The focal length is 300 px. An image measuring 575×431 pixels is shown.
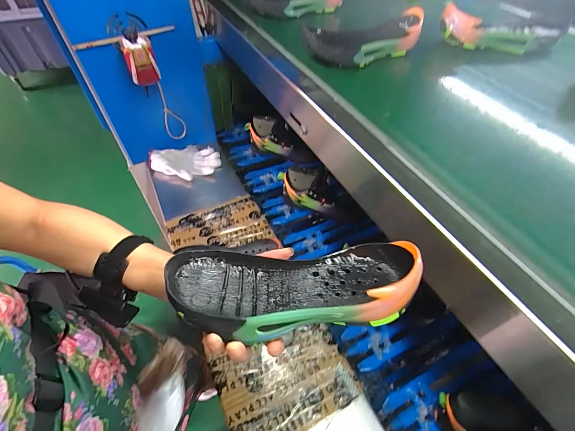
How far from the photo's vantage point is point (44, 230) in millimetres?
336

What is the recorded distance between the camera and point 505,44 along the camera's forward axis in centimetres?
58.6

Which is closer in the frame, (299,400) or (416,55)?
(299,400)

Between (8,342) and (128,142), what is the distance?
0.823 metres

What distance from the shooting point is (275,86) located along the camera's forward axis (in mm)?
551

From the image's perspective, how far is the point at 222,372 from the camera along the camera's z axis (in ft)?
1.793

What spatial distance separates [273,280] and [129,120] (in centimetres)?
79.1

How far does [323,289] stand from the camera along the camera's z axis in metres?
0.296

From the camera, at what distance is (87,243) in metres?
0.352

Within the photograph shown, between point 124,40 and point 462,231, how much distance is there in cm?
77.2

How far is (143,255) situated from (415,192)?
328 mm

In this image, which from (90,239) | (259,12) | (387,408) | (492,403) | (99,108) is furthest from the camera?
(99,108)

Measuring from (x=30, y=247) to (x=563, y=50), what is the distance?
0.947 meters

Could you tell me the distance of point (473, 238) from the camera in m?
0.288

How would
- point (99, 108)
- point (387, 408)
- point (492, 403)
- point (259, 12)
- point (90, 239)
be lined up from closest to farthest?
point (90, 239) → point (492, 403) → point (387, 408) → point (259, 12) → point (99, 108)

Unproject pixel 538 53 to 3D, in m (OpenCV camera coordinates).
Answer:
(0.491, -0.315, 0.596)

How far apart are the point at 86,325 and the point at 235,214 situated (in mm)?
459

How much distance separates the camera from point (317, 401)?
51.9 centimetres

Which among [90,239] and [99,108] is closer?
[90,239]

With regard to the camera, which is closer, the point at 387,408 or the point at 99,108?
the point at 387,408

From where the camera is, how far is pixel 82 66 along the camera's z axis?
738 millimetres

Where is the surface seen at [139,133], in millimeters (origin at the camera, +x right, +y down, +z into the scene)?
(-446, -243, 905)

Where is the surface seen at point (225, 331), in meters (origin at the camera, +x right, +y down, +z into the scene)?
(-0.055, 0.104, 0.259)
